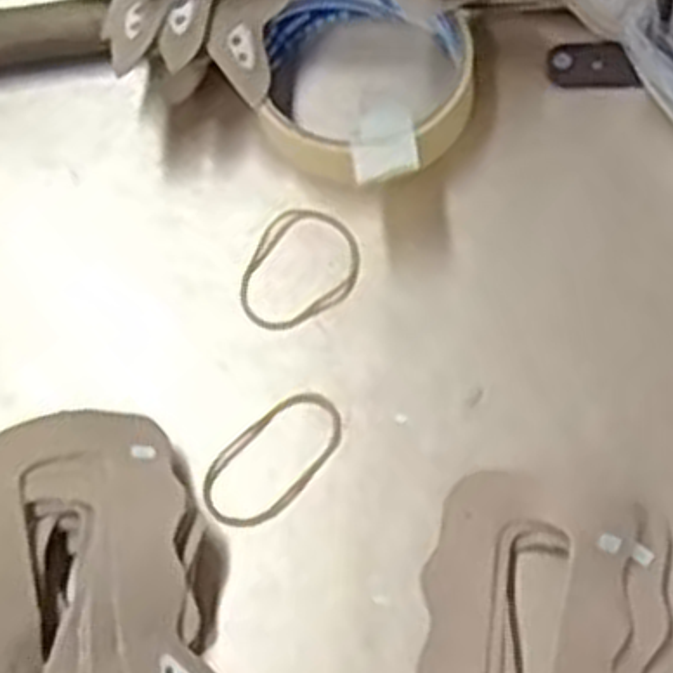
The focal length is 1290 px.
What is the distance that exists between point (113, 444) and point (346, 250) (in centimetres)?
11.2

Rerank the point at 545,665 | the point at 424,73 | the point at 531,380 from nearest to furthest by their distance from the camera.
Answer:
the point at 545,665, the point at 531,380, the point at 424,73

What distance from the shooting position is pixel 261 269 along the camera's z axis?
1.569 ft

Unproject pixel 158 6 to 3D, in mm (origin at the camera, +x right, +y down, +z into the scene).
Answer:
(-66, -123, 482)

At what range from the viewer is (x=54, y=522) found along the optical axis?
432 millimetres

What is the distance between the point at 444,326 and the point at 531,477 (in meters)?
0.064

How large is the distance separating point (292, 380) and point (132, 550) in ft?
0.279

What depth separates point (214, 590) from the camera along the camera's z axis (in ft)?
1.414

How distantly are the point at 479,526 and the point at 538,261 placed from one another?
4.11 inches

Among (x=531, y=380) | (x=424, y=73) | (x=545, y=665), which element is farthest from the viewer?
(x=424, y=73)

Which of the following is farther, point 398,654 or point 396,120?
point 396,120

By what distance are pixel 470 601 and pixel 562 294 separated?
0.119 meters

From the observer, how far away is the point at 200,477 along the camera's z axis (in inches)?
17.47

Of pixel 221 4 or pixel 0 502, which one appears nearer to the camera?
pixel 0 502

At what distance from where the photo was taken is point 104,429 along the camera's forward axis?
438mm

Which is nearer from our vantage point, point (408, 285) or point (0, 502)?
point (0, 502)

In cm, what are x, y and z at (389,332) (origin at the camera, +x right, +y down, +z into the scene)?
(1.9, -0.2, 46.1)

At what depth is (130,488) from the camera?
42.4 cm

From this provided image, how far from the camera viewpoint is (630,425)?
43.8 cm

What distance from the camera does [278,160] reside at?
0.498 metres

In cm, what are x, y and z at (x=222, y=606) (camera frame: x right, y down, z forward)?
(-3.7, 8.9, 42.9)

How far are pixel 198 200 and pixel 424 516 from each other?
0.153 meters

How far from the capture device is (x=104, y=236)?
1.615ft
